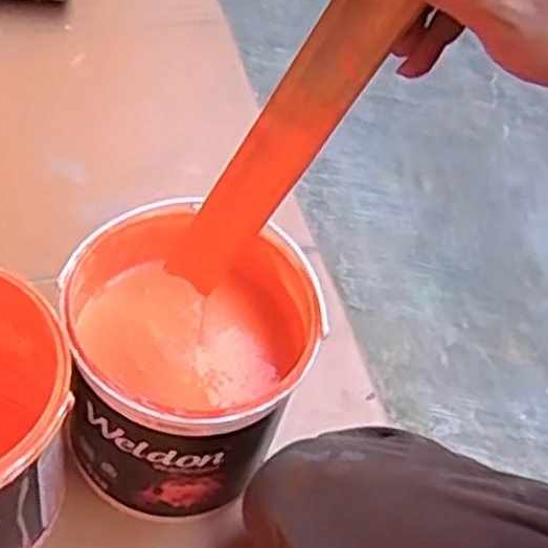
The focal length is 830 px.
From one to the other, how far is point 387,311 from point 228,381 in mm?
293

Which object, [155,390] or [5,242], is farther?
[5,242]

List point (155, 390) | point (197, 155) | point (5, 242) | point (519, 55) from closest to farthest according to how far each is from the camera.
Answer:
point (519, 55) < point (155, 390) < point (5, 242) < point (197, 155)

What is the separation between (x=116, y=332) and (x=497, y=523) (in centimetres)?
29.2

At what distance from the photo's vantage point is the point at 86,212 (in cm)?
86.2

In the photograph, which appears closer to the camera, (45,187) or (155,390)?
(155,390)

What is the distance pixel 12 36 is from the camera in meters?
1.02

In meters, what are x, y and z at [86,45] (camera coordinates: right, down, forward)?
(-0.238, -0.289, 1.034)

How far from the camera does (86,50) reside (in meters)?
1.03

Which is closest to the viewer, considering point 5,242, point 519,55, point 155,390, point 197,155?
point 519,55

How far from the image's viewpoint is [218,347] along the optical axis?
0.63 meters

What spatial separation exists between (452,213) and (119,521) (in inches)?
22.12

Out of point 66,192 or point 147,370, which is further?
point 66,192

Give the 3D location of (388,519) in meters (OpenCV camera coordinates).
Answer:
(0.070, 0.152, 0.524)

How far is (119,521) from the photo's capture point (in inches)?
25.73

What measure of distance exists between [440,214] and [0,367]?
55.1cm

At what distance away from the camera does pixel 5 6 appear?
103.8 centimetres

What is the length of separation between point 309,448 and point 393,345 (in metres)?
0.25

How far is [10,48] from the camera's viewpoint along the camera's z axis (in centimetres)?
100.4

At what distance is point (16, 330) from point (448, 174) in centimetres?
62.6

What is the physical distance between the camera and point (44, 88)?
979 mm

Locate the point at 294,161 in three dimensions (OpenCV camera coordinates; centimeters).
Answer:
(1.1, -6.3, 47.2)

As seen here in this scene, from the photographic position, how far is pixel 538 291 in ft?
3.27
